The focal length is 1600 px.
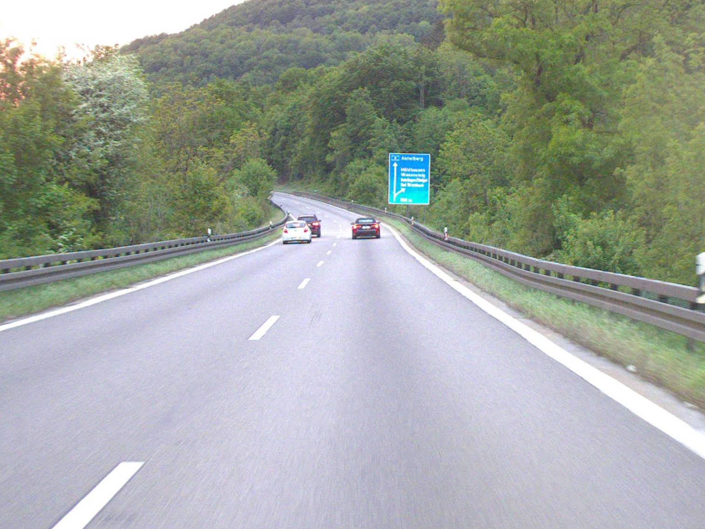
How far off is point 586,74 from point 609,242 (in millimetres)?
13286

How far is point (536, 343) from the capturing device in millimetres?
21956

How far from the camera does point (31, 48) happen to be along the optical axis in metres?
54.8

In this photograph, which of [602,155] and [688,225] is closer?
[688,225]

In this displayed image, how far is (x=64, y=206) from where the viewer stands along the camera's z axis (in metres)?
52.3

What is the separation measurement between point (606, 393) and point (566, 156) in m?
59.7

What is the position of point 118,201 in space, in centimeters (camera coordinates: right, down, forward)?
(-950, -253, 6516)

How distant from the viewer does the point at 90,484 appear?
9.78 meters

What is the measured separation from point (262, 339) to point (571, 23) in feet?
185

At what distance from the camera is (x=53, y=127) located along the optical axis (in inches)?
2068

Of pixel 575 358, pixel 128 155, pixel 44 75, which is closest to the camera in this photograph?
pixel 575 358

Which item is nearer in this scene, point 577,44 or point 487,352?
point 487,352

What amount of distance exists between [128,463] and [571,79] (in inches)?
2633

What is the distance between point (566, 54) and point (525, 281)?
134 ft

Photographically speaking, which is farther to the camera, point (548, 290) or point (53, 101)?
point (53, 101)

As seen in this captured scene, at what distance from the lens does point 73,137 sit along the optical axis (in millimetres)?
53086

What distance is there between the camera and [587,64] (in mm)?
74862

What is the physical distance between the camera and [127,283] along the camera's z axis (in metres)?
40.0

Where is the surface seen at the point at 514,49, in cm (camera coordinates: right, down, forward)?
(806, -1062, 7966)

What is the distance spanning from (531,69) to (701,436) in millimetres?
66471

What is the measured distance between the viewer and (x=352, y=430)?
12534 millimetres

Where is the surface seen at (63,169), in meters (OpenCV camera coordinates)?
(-9.52, -3.12, 52.92)

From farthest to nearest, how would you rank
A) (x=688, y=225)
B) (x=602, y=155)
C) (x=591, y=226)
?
(x=602, y=155) > (x=591, y=226) > (x=688, y=225)
